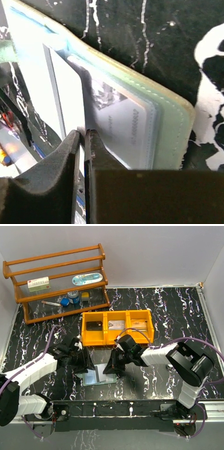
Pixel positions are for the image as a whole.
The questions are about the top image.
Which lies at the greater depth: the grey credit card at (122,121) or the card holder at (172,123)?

The grey credit card.

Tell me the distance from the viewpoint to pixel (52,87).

About 0.169 m.

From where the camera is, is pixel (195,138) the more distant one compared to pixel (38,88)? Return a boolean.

False

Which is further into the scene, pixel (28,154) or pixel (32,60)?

Pixel (28,154).

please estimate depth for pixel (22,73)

About 0.216 m.

